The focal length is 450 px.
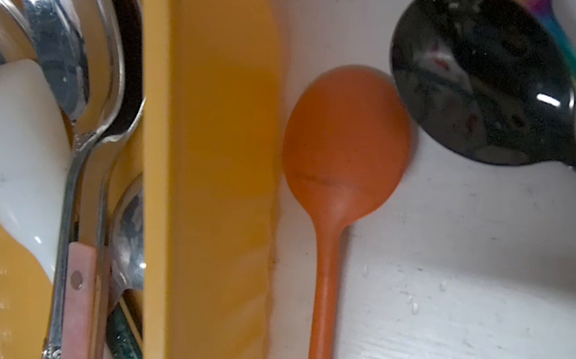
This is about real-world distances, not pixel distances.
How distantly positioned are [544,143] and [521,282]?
41 mm

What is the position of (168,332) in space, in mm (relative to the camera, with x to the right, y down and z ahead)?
(-25, 31, 102)

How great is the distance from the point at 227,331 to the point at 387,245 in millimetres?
55

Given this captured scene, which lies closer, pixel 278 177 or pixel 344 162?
pixel 344 162

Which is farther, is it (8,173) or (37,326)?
(37,326)

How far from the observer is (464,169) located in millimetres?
130

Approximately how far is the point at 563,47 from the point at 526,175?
3.3cm

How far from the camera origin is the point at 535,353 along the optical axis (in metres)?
0.121

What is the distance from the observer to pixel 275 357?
16.5 cm

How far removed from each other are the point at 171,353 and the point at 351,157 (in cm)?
6.8

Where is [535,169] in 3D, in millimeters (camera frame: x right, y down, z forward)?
(72, -4, 119)

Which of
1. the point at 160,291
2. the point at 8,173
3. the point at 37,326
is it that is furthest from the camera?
the point at 37,326

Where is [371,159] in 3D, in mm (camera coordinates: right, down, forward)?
(25, -5, 132)

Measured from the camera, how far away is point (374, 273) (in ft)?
0.477

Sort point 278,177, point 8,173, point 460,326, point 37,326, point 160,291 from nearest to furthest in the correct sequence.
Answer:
point 160,291, point 460,326, point 278,177, point 8,173, point 37,326

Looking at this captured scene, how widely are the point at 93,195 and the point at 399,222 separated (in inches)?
4.00

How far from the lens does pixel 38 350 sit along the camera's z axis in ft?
0.725

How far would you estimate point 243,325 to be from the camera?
0.139 m

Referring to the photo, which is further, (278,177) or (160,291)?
(278,177)

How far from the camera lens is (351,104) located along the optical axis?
0.136 m

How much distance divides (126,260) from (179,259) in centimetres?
7.0

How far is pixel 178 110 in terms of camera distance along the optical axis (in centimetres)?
9.8

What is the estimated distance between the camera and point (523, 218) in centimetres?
12.1
